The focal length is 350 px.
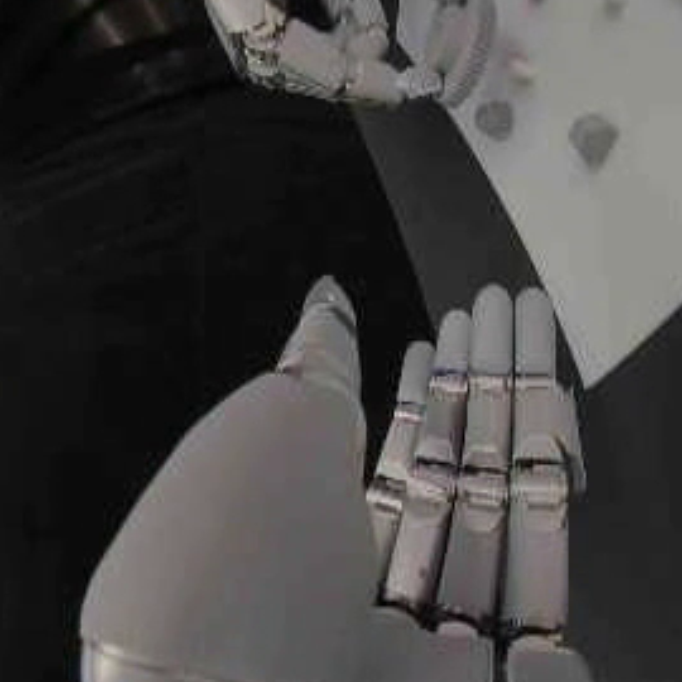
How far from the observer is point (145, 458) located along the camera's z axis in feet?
2.03

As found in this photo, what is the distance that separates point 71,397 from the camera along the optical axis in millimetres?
676

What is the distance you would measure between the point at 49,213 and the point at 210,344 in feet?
3.37

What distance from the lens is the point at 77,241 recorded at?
962mm

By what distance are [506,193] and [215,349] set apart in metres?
0.65

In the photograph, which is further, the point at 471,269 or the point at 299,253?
the point at 299,253

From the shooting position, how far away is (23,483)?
55.6cm

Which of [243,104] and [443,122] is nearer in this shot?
[443,122]

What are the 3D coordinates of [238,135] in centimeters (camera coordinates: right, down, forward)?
(-37.9, -64.6, 122.2)

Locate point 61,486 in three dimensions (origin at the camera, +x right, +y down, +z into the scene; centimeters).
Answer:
(-61.2, 23.9, 56.8)

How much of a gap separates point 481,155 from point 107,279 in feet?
3.28

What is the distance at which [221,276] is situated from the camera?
2.784ft

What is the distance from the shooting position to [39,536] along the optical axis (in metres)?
0.50

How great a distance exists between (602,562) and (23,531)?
3.139 feet

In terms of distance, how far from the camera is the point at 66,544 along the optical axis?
509 millimetres

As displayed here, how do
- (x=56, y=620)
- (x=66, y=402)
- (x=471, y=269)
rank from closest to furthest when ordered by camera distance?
(x=471, y=269) → (x=56, y=620) → (x=66, y=402)

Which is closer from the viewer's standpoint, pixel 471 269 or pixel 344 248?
pixel 471 269

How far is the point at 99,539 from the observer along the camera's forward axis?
20.78 inches

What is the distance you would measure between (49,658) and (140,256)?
0.87 m

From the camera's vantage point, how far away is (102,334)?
2.524 ft

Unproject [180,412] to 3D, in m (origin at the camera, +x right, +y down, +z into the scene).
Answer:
(-0.339, 0.116, 0.671)

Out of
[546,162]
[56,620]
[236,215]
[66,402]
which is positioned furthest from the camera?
[236,215]

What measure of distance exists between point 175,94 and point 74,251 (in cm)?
89.8
